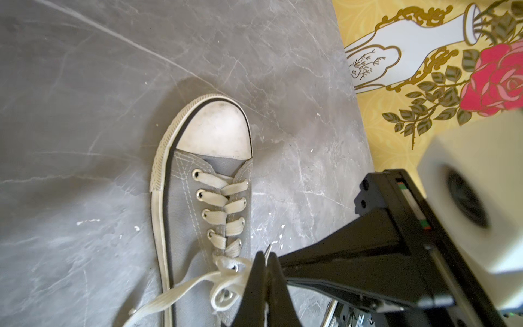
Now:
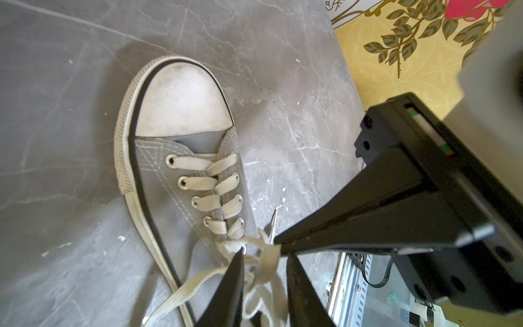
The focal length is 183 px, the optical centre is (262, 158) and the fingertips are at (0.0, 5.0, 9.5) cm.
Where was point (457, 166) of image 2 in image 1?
[430, 239]
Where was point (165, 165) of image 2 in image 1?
[191, 177]
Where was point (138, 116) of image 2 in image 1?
[182, 134]
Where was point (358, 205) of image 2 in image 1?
[344, 249]
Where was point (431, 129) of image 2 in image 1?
[415, 204]
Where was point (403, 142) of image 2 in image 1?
[389, 207]
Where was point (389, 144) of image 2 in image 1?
[378, 206]
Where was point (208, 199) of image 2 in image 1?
[216, 214]
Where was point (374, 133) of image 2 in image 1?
[369, 194]
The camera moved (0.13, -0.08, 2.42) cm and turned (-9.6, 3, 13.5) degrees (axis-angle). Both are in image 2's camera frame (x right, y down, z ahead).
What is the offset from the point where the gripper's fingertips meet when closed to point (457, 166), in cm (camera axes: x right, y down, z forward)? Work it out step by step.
Match in image 1: (430, 239)
Lens distortion: small
Without the rotation = (430, 239) rotated by (9.6, -3, -13.5) degrees = (417, 166)
Shift in x = 417 - 457 = -40 px
Pixels from centre = 417 - 262 = 155 px
Depth = (focal length · move right - pixels from centre · move ahead) / shift = (183 · 0.13 - 155 · 2.42) / (-40) = (23.79 - 375.1) / (-40) = -351.31 / (-40) = 8.8 cm
Right of the camera = (x - centre x) · depth / focal length = (457 - 262) · 8.8 / 183 = 9.4 cm
Down from the camera = (y - centre y) · depth / focal length = (166 - 158) · 8.8 / 183 = 0.4 cm
From the fingertips = (right, down, depth) - fingertips = (9.4, 0.4, 8.8) - (0.0, 5.0, 9.5) = (9.4, -4.6, -0.7) cm
Is that point where the fingertips would close? no
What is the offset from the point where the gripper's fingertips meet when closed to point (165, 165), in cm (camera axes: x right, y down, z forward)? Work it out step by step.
Match in image 1: (191, 177)
Lens distortion: small
Without the rotation = (191, 177) rotated by (9.6, -3, -13.5) degrees = (184, 164)
Shift in x = 184 - 165 = 19 px
Pixels from centre = 184 - 262 = -78 px
Depth = (focal length · move right - pixels from centre · move ahead) / shift = (183 · 0.13 - (-78) · 2.42) / 19 = (23.79 - (-188.76)) / 19 = 212.55 / 19 = 11.2 cm
Right of the camera = (x - centre x) · depth / focal length = (165 - 262) · 11.2 / 183 = -5.9 cm
Down from the camera = (y - centre y) · depth / focal length = (165 - 158) · 11.2 / 183 = 0.4 cm
From the fingertips = (right, down, depth) - fingertips = (-5.9, 0.4, 11.2) - (0.0, 5.0, 9.5) = (-5.9, -4.6, 1.7) cm
Is that point where the fingertips would close? no
